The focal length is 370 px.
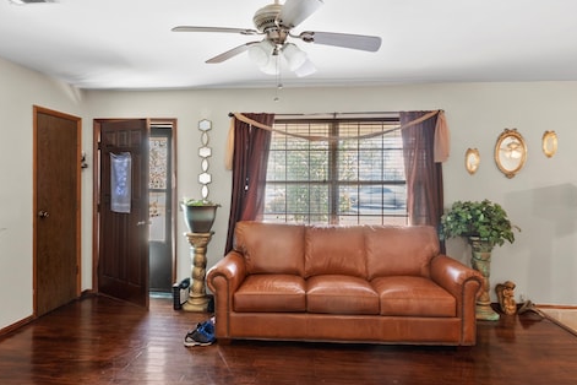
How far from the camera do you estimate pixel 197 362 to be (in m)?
2.96

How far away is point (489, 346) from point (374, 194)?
1.85 meters

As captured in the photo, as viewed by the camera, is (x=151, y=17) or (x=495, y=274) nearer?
(x=151, y=17)

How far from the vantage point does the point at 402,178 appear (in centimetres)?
434

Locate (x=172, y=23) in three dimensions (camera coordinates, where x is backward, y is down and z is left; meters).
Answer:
(-2.51, -1.17, 0.81)

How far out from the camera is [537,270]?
4.17 metres

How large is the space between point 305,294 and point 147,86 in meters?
2.95

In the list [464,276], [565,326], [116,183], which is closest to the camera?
[464,276]

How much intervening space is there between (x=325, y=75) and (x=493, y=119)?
1994mm

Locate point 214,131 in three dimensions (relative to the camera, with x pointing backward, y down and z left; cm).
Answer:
(-441, -73, 88)

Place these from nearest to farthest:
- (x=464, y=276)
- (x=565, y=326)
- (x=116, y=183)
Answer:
(x=464, y=276) < (x=565, y=326) < (x=116, y=183)

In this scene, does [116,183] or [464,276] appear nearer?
[464,276]

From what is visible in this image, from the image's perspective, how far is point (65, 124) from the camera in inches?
164

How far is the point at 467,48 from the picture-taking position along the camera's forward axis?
119 inches

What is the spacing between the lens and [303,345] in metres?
3.30

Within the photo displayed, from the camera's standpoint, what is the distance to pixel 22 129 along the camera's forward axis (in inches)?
140

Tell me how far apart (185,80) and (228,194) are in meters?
1.38

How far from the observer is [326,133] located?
4374mm

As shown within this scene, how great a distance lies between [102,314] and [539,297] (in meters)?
4.75

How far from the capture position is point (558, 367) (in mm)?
2935

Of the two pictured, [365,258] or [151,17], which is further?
[365,258]

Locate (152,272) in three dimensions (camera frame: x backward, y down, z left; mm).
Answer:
(-4910, 1047, 1791)

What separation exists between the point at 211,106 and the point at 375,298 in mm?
2831
